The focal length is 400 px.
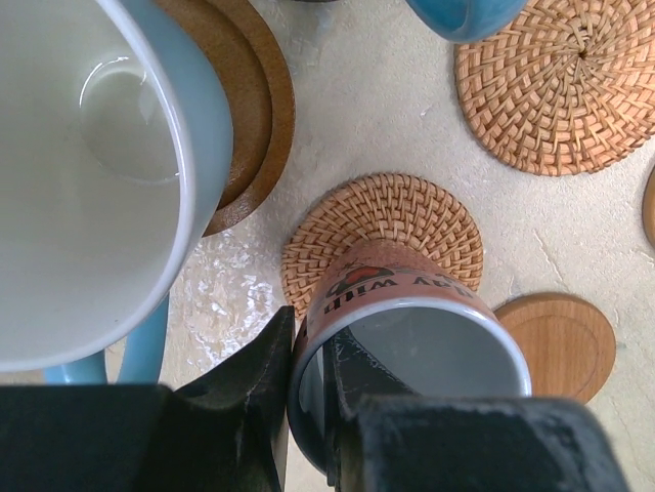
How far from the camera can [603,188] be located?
0.194 meters

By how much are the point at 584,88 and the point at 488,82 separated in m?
0.043

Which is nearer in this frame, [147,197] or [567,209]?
[147,197]

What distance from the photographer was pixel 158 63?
61 millimetres

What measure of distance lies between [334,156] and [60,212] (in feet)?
0.351

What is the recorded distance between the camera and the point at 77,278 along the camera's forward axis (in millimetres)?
106

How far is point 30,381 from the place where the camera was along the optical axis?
0.212 m

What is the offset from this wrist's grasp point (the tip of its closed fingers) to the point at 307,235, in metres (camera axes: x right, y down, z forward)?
(-0.004, -0.032, 0.040)

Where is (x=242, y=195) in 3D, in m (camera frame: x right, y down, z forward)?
(-0.039, -0.023, 0.172)

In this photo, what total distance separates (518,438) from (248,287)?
17.9 centimetres

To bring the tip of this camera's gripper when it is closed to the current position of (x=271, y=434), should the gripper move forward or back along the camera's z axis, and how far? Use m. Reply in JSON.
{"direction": "back", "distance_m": 0.067}

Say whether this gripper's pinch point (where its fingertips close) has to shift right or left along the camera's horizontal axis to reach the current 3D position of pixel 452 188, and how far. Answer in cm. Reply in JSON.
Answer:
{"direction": "right", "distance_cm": 6.5}

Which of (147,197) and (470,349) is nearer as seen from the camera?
(470,349)

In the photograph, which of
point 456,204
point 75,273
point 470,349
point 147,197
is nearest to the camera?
point 75,273

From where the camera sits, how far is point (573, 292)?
0.215 meters

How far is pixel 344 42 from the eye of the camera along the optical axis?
16.2 cm

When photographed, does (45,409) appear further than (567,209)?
No

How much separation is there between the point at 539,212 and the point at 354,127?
10.2 centimetres

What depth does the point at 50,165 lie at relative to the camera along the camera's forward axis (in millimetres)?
134

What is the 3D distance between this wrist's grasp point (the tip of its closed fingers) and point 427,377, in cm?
5.1

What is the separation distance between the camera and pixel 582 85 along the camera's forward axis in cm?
17.0

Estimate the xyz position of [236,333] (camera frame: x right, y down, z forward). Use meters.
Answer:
(-0.050, 0.044, 0.210)

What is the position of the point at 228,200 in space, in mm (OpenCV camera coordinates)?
(-45, -21, 174)

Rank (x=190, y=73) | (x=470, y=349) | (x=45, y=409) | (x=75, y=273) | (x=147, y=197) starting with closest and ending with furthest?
1. (x=45, y=409)
2. (x=190, y=73)
3. (x=75, y=273)
4. (x=470, y=349)
5. (x=147, y=197)

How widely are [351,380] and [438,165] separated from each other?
130mm

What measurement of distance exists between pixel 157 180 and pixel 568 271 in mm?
208

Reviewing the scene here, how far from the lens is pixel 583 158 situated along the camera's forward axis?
182 mm
